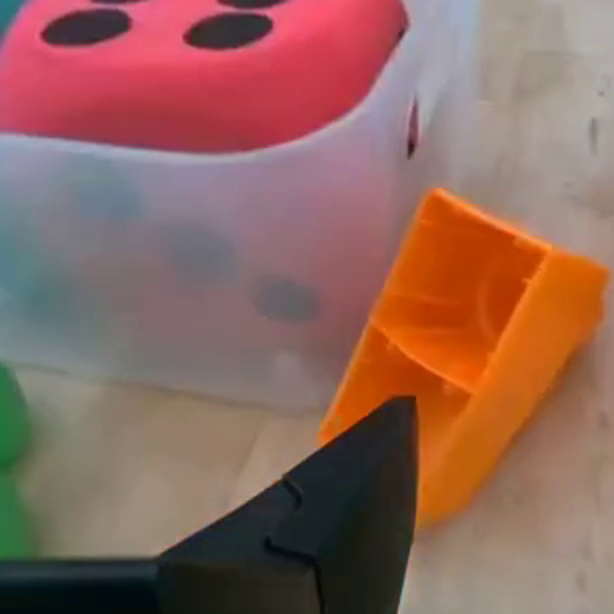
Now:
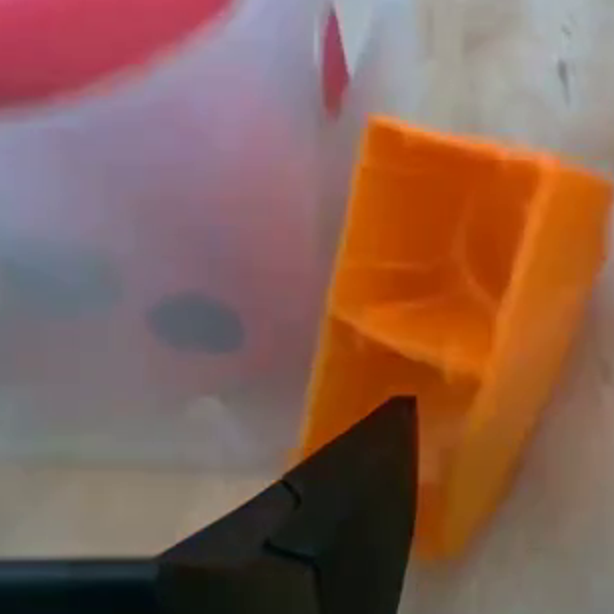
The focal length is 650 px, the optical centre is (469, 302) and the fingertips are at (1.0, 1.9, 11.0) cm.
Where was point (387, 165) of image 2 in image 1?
[436, 225]
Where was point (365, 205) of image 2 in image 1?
[414, 251]
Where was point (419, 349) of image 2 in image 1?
[429, 365]
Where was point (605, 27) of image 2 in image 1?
out of view
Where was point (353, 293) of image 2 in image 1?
[391, 313]
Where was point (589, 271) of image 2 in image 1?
[573, 327]
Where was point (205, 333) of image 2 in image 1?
[290, 308]
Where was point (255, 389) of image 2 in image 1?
[323, 349]
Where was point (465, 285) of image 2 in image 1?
[478, 322]
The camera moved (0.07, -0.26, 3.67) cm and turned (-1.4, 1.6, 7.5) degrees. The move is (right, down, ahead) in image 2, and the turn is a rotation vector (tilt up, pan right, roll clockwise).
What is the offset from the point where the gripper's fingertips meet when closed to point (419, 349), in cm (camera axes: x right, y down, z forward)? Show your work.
Same point in image 1: (429, 365)
Lens distortion: small
With the camera's turn undone = (429, 365) rotated by (1.4, -1.6, -7.5) degrees = (418, 355)
Shift in y = 355 - 349 = 6 px, too small to triangulate
Estimated depth ~ 9.7 cm
Right of the camera = (x - centre x) * depth / focal length = (419 - 469) * 9.7 / 650 = -0.7 cm
Down from the camera = (y - centre y) * depth / focal length = (349 - 302) * 9.7 / 650 = 0.7 cm
From the fingertips = (right, down, depth) - fingertips = (-0.7, 0.7, 9.7) - (1.0, 1.9, 11.0) = (-1.7, -1.2, -1.3) cm
Between the fingers? maybe
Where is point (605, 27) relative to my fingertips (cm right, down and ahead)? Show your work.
Same point in image 1: out of view, so can't triangulate
Estimated depth ~ 23.0 cm
Right of the camera = (x - centre x) * depth / focal length = (605 - 469) * 23.0 / 650 = 4.8 cm
Down from the camera = (y - centre y) * depth / focal length = (27 - 302) * 23.0 / 650 = -9.7 cm
From the fingertips = (right, down, depth) - fingertips = (4.8, -9.7, 23.0) - (1.0, 1.9, 11.0) = (3.8, -11.6, 12.0) cm
Between the fingers? no
